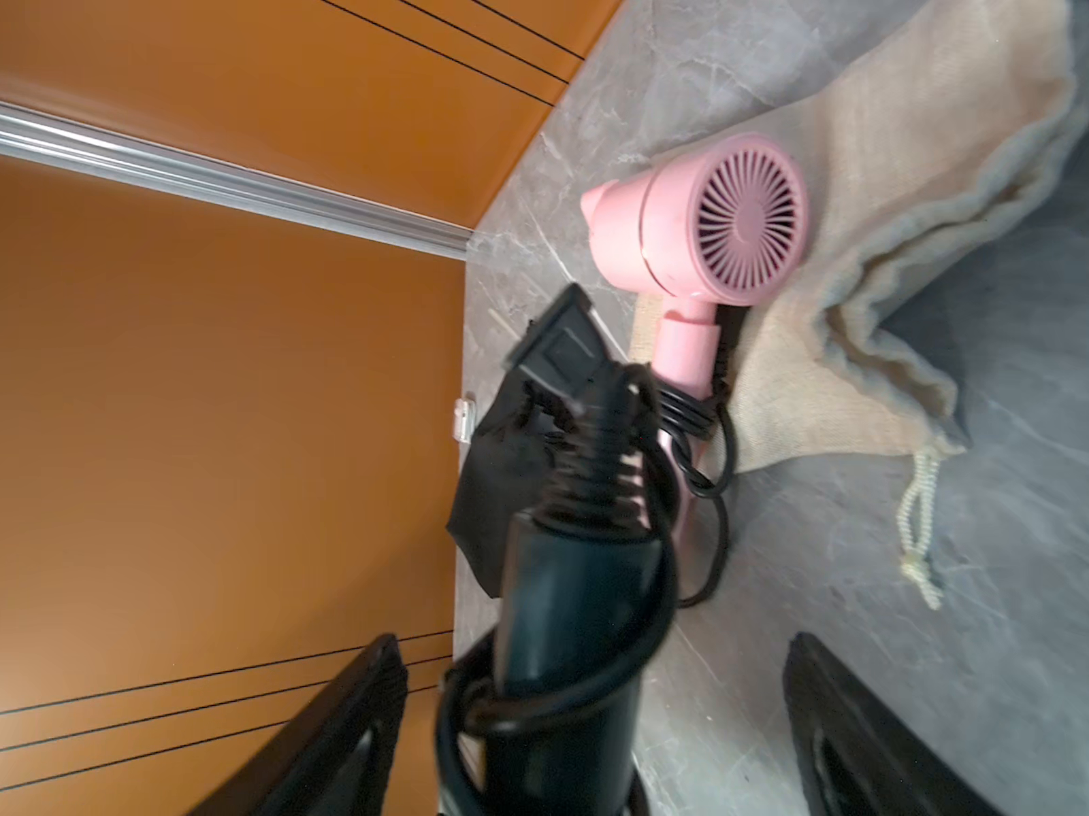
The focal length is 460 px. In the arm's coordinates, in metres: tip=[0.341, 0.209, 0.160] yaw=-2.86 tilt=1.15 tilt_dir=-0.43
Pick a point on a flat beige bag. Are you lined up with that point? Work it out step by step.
Flat beige bag: at (874, 282)
Spot straight below the gripper: (595, 659)
Offset right in the image: about 0.018 m
Offset up in the image: about 0.091 m
Image right, in the arm's axes = (cos(yaw), sin(yaw)) = (cos(-2.86), sin(-2.86)) = (-0.961, -0.278)
Image up, in the arm's axes = (-sin(yaw), cos(yaw)) = (0.278, -0.961)
Move = offset right * image right + offset up * image up = 0.018 * (-0.961, -0.278) + 0.091 * (0.278, -0.961) = (0.008, -0.092) m
Goal = tip + move = (0.341, 0.209) + (0.008, -0.092) = (0.349, 0.117) m
Length of the move = sqrt(0.008^2 + (-0.092)^2) = 0.092 m
Lined up (within 0.02 m)? 0.092 >= 0.02, so no
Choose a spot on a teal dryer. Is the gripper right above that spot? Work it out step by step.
Teal dryer: at (575, 715)
Spot straight below the gripper: (595, 659)
Offset right in the image: about 0.007 m, ignoring height (the point only appears left of the landing spot because of the viewpoint)
Offset up in the image: about -0.006 m
Image right, in the arm's axes = (cos(yaw), sin(yaw)) = (cos(-2.86), sin(-2.86)) = (-0.961, -0.278)
Image up, in the arm's axes = (-sin(yaw), cos(yaw)) = (0.278, -0.961)
Move = offset right * image right + offset up * image up = 0.007 * (-0.961, -0.278) + (-0.006) * (0.278, -0.961) = (-0.008, 0.004) m
Goal = tip + move = (0.341, 0.209) + (-0.008, 0.004) = (0.333, 0.213) m
Length of the move = sqrt((-0.008)^2 + 0.004^2) = 0.009 m
Lined up (within 0.02 m)? 0.009 < 0.02, so yes
